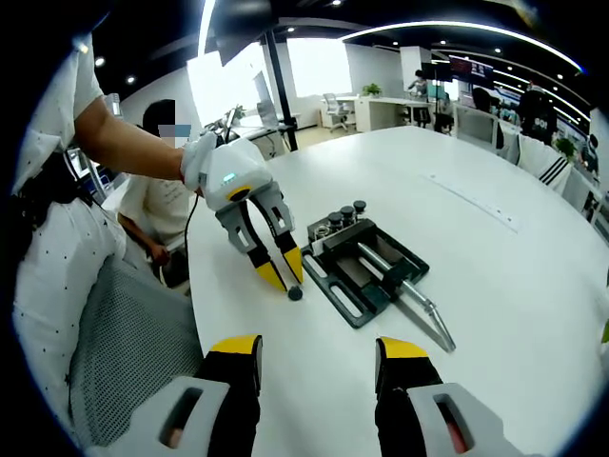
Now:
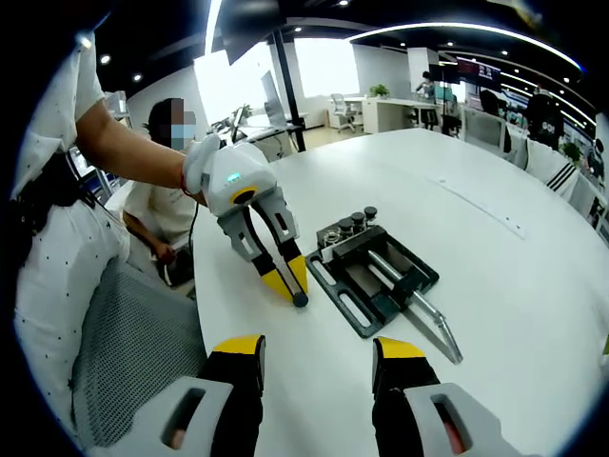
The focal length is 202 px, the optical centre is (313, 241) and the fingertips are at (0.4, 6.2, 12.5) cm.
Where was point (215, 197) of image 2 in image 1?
[212, 195]
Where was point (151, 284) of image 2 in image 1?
[147, 282]
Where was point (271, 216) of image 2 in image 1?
[268, 210]
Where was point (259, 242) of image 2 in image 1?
[255, 235]
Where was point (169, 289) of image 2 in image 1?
[165, 288]
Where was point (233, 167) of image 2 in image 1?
[229, 165]
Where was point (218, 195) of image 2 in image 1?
[215, 194]
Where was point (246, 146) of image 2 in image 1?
[243, 143]
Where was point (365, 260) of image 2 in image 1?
[356, 252]
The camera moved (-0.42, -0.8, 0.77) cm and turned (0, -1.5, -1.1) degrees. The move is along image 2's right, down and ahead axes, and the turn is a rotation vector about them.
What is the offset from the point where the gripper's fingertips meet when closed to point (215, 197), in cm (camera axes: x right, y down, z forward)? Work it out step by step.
In image 1: (212, 195)
Lens distortion: too large to triangulate
Depth by eye: about 16.2 cm
Right of the camera: about -8.8 cm
Down from the camera: about -3.9 cm
Offset = (right, down, depth) - fingertips = (-8.8, -3.9, 16.2) - (0.4, 6.2, 12.5) = (-9.2, -10.1, 3.7) cm
Would the fingertips close on that exact spot? no
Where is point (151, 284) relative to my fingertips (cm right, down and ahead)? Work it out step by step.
In image 1: (147, 282)
Lens distortion: too large to triangulate
Depth by eye: about 22.1 cm
Right of the camera: about -23.7 cm
Down from the camera: about 6.3 cm
Offset = (right, down, depth) - fingertips = (-23.7, 6.3, 22.1) - (0.4, 6.2, 12.5) = (-24.1, 0.1, 9.6) cm
Would the fingertips close on that exact spot? no
